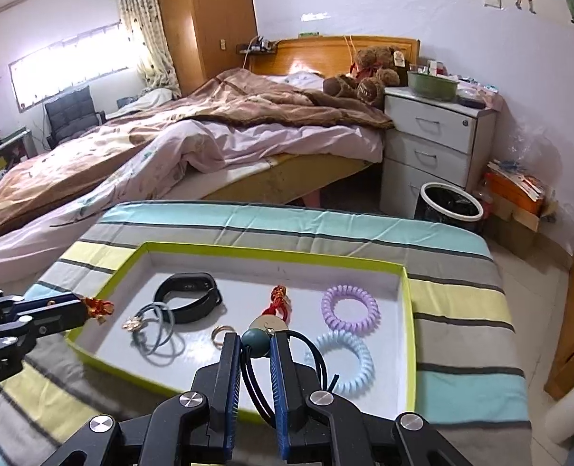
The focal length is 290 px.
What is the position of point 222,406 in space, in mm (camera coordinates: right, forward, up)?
(-18, 72, -50)

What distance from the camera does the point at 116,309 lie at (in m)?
0.26

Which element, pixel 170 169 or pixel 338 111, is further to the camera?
pixel 338 111

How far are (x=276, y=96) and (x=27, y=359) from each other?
129.9cm

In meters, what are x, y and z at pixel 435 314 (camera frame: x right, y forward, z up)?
(0.141, 0.240, -0.071)

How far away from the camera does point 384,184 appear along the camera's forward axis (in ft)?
4.18

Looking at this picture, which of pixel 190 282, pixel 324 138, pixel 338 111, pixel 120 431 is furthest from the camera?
pixel 338 111

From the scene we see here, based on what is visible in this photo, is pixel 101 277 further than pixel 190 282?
Yes

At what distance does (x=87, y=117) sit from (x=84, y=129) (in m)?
0.13

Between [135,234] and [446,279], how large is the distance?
1.326 ft

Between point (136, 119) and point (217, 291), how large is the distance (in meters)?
1.86

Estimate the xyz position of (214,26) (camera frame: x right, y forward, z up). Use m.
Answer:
(-0.512, 1.870, 1.689)

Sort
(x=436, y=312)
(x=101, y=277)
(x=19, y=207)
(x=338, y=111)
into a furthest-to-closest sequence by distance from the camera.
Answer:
(x=338, y=111), (x=19, y=207), (x=101, y=277), (x=436, y=312)

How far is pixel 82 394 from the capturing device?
17.8 cm

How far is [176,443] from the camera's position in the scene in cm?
5.3

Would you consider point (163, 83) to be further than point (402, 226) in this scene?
Yes

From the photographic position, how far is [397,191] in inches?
48.65

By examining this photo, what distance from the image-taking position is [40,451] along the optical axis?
122 millimetres

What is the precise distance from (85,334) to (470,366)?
0.35m

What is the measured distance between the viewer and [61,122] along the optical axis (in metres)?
1.88

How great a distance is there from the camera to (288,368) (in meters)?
0.09

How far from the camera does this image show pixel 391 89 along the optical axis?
1.06 m

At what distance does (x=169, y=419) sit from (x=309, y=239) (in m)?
0.29
